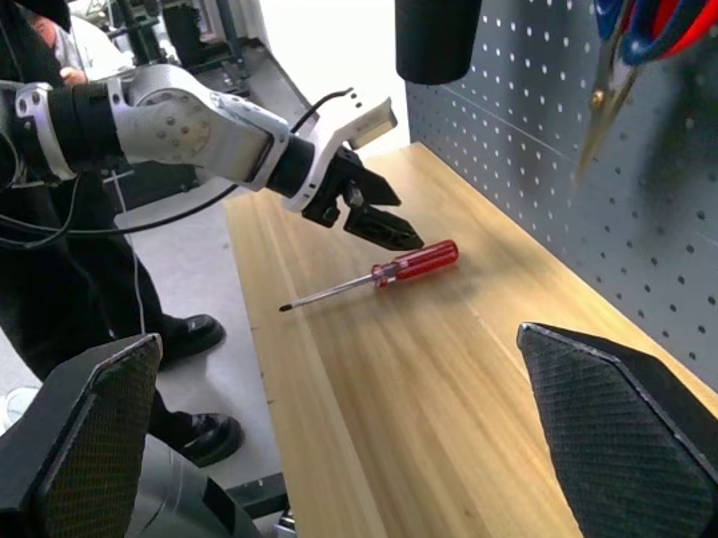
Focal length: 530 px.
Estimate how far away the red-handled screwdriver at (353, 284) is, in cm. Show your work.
Physical size ≈ 17.6 cm
Opposite edges: (279, 310), (457, 249)
Apparent size = √((457 - 279)² + (310 - 249)²) = 188 px
Distance = focal length × physical size / apparent size = 530 × 17.6 / 188 = 49.6 cm
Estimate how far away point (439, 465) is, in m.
0.338
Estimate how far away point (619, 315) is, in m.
0.403
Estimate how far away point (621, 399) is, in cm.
7.3
